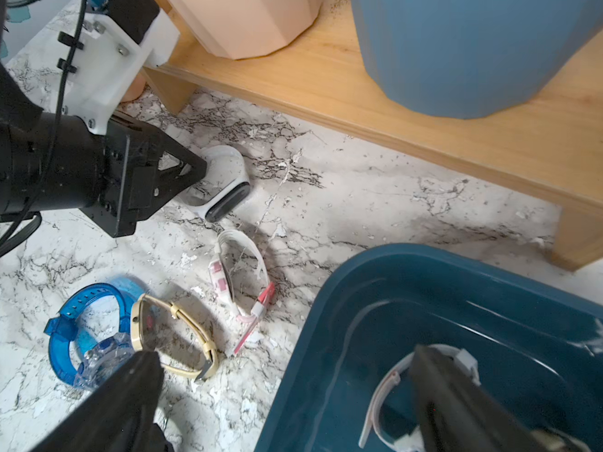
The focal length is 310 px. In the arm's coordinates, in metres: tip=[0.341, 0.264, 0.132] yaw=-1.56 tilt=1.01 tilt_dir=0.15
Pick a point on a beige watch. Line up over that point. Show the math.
Beige watch: pixel (141, 318)
Where the gripper would land: (304, 376)
Offset right in the image ≈ -0.118 m
Offset up in the image ≈ 0.032 m
Image right, in the arm's axes = (cos(yaw), sin(yaw)) = (cos(-1.56), sin(-1.56)) = (0.011, -1.000)
Image up, in the arm's axes = (-sin(yaw), cos(yaw)) = (1.000, 0.011)
Move = offset right · image right + offset up · image up = -0.118 · (0.011, -1.000) + 0.032 · (1.000, 0.011) = (0.031, 0.118) m
New position = tip + move = (0.341, 0.264) + (0.031, 0.118) = (0.372, 0.382) m
Distance to move = √(0.031² + 0.118²) = 0.122 m
Lined up before the move (within 0.02 m)? 0.122 ≥ 0.02, so no
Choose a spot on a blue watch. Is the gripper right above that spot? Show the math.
Blue watch: pixel (62, 329)
Where the gripper would land: (304, 376)
Offset right in the image ≈ -0.196 m
Offset up in the image ≈ 0.029 m
Image right, in the arm's axes = (cos(yaw), sin(yaw)) = (cos(-1.56), sin(-1.56)) = (0.011, -1.000)
Image up, in the arm's axes = (-sin(yaw), cos(yaw)) = (1.000, 0.011)
Move = offset right · image right + offset up · image up = -0.196 · (0.011, -1.000) + 0.029 · (1.000, 0.011) = (0.027, 0.196) m
New position = tip + move = (0.341, 0.264) + (0.027, 0.196) = (0.368, 0.460) m
Distance to move = √(0.027² + 0.196²) = 0.198 m
Lined up (within 0.02 m)? 0.198 ≥ 0.02, so no
